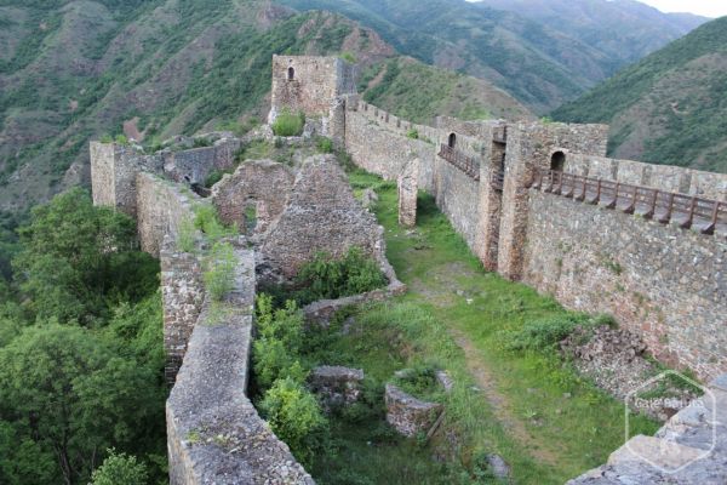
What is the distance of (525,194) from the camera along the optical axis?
16.0 metres

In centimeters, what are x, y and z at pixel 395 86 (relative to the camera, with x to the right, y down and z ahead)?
(327, -1585, 6750)

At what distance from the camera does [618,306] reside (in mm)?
12680

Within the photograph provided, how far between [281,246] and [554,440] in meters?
7.89

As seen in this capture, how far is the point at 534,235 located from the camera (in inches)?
627

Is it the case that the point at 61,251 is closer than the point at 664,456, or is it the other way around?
the point at 664,456

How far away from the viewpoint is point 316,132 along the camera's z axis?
35250 mm

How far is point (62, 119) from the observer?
73.1 m

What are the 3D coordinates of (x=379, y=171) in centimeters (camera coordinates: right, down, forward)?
(76, -331, 3098)

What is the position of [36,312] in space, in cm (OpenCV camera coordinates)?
(-784, 167, 1593)

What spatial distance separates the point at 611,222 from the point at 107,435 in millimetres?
9723

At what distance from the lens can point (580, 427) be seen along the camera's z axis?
10352 mm

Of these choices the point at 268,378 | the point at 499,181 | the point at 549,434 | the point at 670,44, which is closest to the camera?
the point at 268,378

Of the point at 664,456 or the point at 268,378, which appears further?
the point at 268,378

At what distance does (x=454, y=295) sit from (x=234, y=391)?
9.18 metres

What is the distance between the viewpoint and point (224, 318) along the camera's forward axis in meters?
9.65

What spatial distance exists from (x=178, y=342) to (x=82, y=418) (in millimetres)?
2074

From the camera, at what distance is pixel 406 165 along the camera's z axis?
22.4 metres

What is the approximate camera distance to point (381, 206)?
24.6 meters

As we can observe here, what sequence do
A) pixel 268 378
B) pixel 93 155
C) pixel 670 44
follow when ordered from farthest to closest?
pixel 670 44, pixel 93 155, pixel 268 378

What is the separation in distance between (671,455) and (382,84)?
67210mm

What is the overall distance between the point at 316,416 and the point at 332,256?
829cm

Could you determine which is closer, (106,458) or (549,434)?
(106,458)
